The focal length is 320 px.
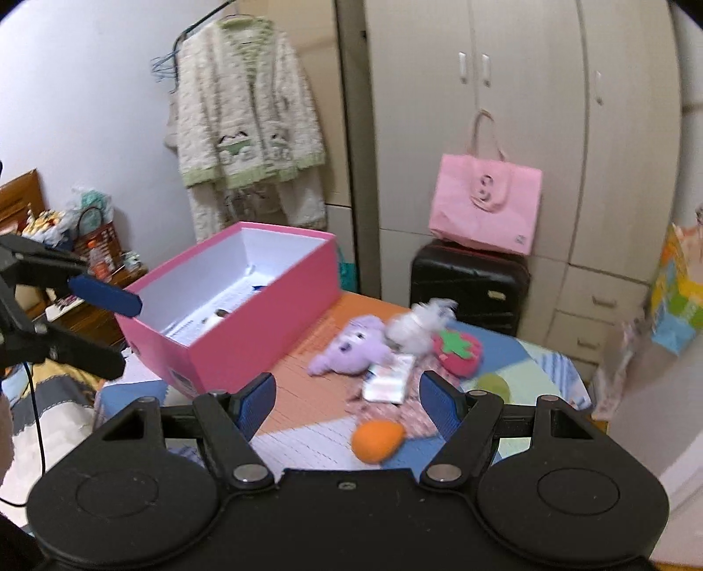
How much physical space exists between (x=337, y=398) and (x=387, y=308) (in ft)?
0.615

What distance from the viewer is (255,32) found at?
0.827 m

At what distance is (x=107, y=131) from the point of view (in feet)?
3.311

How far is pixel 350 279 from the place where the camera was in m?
1.301

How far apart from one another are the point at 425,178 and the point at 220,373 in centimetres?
93.0

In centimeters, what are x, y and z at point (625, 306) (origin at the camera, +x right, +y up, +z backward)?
(97.2, 0.1, -83.1)

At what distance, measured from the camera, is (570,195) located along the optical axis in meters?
0.783

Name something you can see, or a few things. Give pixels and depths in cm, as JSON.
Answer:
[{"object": "pink box", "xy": [246, 333], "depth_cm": 35.4}, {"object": "orange ball", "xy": [377, 439], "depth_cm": 27.9}]

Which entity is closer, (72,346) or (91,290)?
(72,346)

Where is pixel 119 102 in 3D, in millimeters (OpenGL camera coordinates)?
(-1022, 924, -990)

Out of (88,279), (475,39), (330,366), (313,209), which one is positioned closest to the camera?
(88,279)

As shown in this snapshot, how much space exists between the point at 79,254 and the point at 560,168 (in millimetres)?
1759

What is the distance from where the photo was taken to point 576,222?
2.671 feet

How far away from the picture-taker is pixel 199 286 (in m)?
0.511

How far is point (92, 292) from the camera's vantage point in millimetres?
177

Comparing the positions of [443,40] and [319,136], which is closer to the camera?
[443,40]

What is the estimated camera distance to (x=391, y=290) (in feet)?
4.334

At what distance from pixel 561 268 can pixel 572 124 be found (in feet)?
1.548
